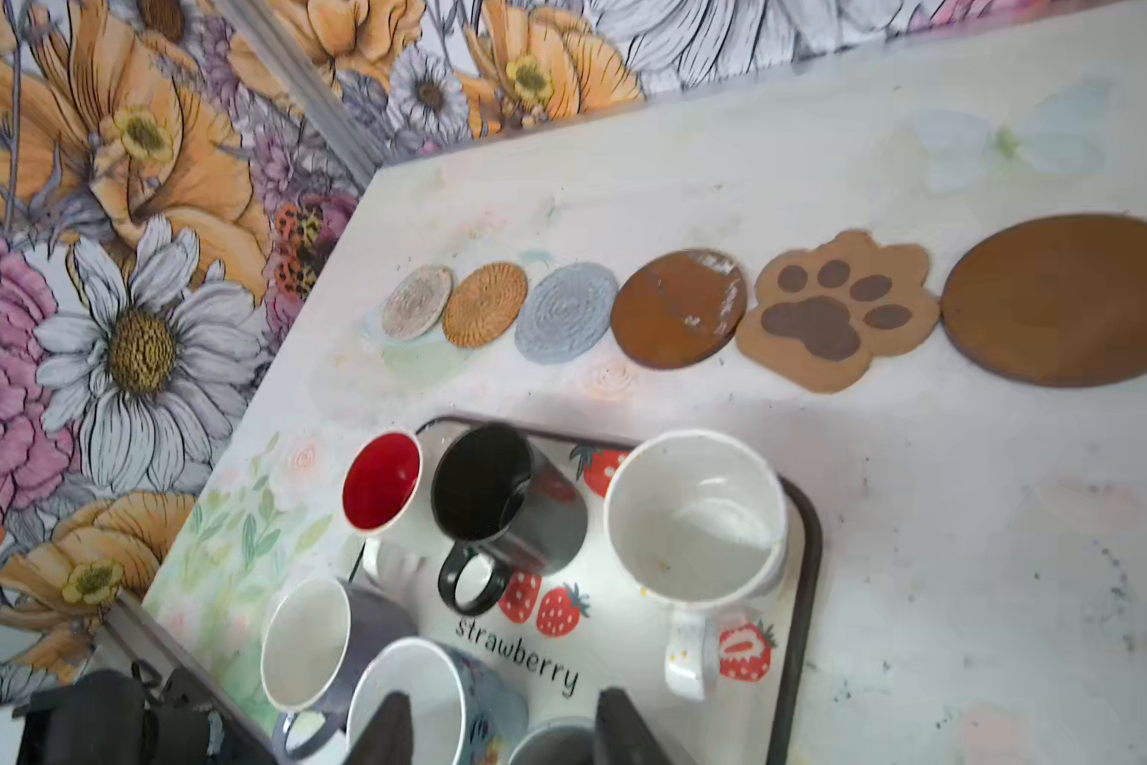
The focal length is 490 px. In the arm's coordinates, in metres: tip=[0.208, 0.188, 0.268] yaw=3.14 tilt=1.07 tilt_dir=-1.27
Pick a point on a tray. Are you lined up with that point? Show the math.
Tray: pixel (730, 732)
Going straight down, the gripper lands at: (710, 730)
Offset right in the picture ≈ 0.011 m
Offset up in the picture ≈ -0.001 m
Picture right, in the arm's axes = (cos(yaw), sin(yaw)) = (cos(3.14), sin(3.14)) = (-1.000, 0.002)
Picture up, in the arm's axes = (-sin(yaw), cos(yaw)) = (-0.002, -1.000)
Move = offset right · picture right + offset up · picture up = 0.011 · (-1.000, 0.002) + (-0.001) · (-0.002, -1.000) = (-0.011, 0.001) m
Goal = tip + move = (0.208, 0.188) + (-0.011, 0.001) = (0.197, 0.189) m
Distance to move = √((-0.011)² + 0.001²) = 0.011 m
Lined up (within 0.02 m)? 0.011 < 0.02, so yes
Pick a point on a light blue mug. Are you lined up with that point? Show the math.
Light blue mug: pixel (470, 713)
Going straight down, the gripper lands at: (710, 730)
Offset right in the picture ≈ -0.104 m
Offset up in the picture ≈ 0.009 m
Picture right, in the arm's axes = (cos(yaw), sin(yaw)) = (cos(3.14), sin(3.14)) = (-1.000, 0.002)
Picture up, in the arm's axes = (-sin(yaw), cos(yaw)) = (-0.002, -1.000)
Move = offset right · picture right + offset up · picture up = -0.104 · (-1.000, 0.002) + 0.009 · (-0.002, -1.000) = (0.104, -0.009) m
Goal = tip + move = (0.208, 0.188) + (0.104, -0.009) = (0.312, 0.179) m
Distance to move = √(0.104² + (-0.009)²) = 0.104 m
Lined up (within 0.02 m)? 0.104 ≥ 0.02, so no
